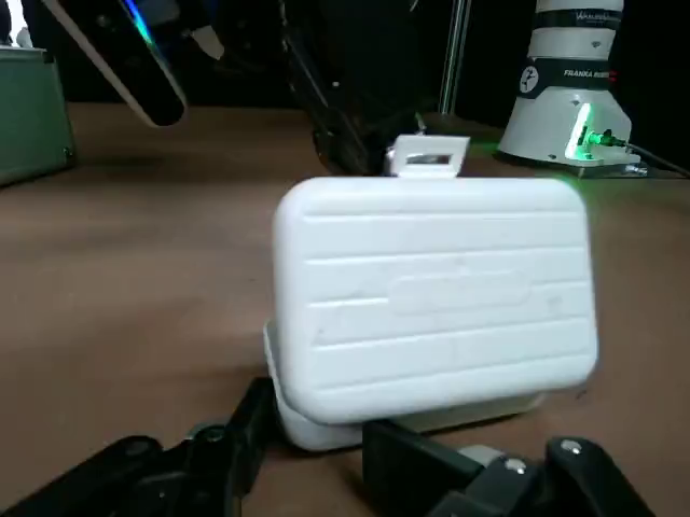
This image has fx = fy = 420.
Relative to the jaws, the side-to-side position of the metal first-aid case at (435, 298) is 1.3 inches right.
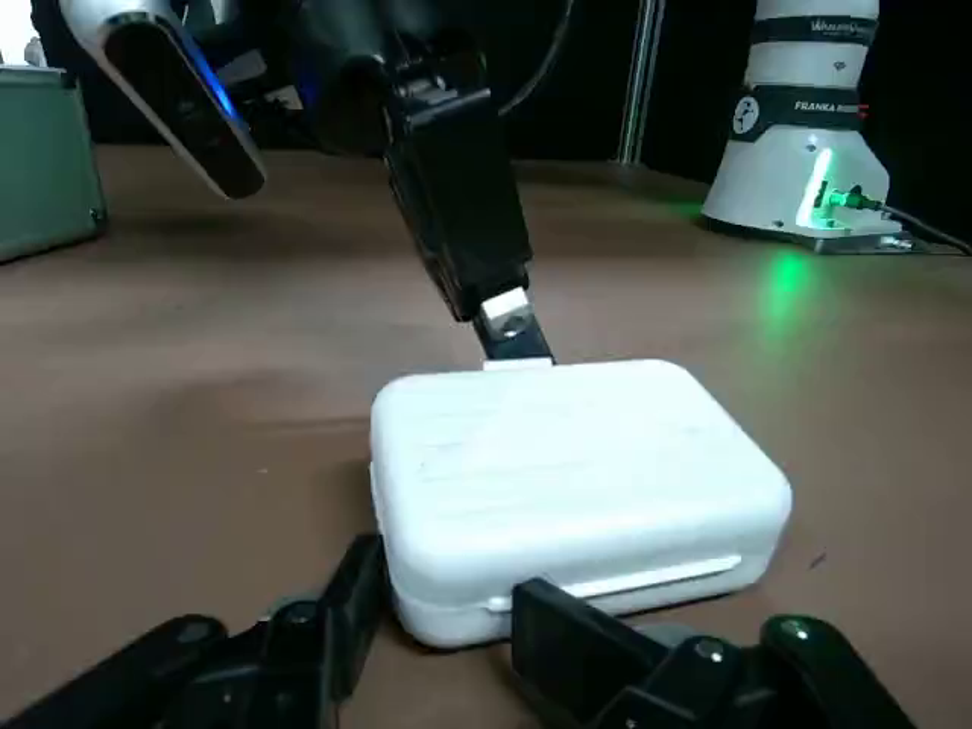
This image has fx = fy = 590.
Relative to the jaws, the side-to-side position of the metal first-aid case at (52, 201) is 12.2 inches left.
